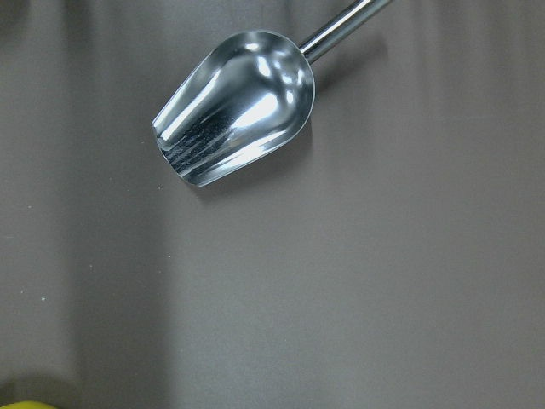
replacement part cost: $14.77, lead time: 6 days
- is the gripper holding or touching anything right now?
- I can't see the gripper holding or touching anything in this view.
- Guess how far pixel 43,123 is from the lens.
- 35.0 cm
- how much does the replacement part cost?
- The replacement part costs $14.77.
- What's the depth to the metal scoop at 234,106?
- 33.5 cm
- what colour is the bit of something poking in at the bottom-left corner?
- It's yellow.
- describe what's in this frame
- A shiny metal scoop with its handle running out of the top of the frame, over a plain grey surface, with a bit of something yellow at the bottom-left corner.
